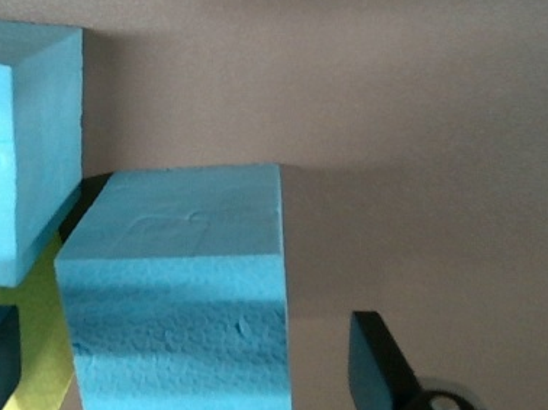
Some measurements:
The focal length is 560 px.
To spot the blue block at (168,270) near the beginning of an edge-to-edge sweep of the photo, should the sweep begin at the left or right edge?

Left

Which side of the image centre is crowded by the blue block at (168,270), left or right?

Left

